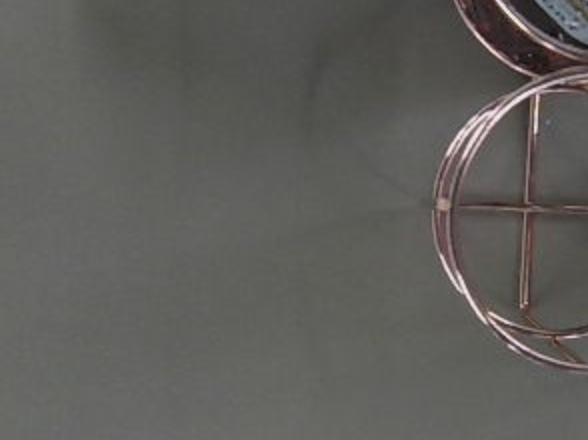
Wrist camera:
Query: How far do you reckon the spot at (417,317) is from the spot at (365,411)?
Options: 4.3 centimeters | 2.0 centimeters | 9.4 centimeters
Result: 4.3 centimeters
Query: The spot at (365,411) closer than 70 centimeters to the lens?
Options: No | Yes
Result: Yes
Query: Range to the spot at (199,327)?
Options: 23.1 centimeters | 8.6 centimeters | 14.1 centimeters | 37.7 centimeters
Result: 37.7 centimeters
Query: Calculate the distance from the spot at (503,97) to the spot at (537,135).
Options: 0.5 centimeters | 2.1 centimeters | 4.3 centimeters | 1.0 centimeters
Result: 2.1 centimeters
